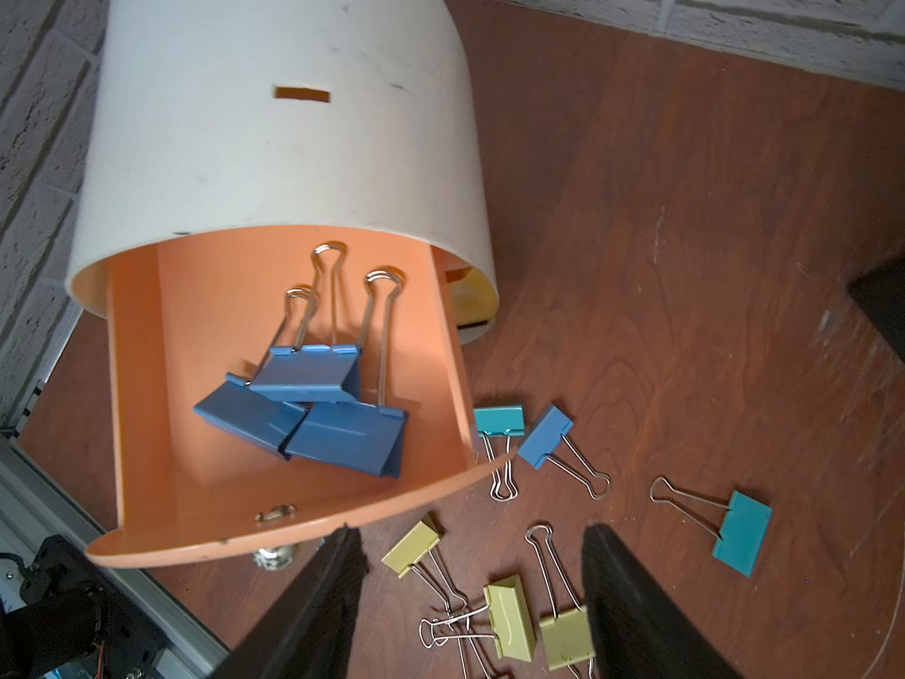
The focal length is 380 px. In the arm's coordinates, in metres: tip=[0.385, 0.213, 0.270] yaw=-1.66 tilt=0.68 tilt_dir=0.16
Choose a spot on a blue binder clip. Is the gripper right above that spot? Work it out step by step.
Blue binder clip: at (554, 425)
Going straight down, the gripper lands at: (533, 452)
Offset right in the picture ≈ 0.019 m
Offset up in the picture ≈ 0.022 m
Picture right, in the arm's axes = (cos(yaw), sin(yaw)) = (cos(-1.66), sin(-1.66)) = (-0.089, -0.996)
Picture up, in the arm's axes = (-sin(yaw), cos(yaw)) = (0.996, -0.089)
Move = offset right × picture right + offset up × picture up = 0.019 × (-0.089, -0.996) + 0.022 × (0.996, -0.089) = (0.020, -0.021) m
Goal = tip + move = (0.385, 0.213) + (0.020, -0.021) = (0.405, 0.192) m
Distance to move = √(0.020² + (-0.021)²) = 0.029 m
Lined up (within 0.02 m)? 0.029 ≥ 0.02, so no
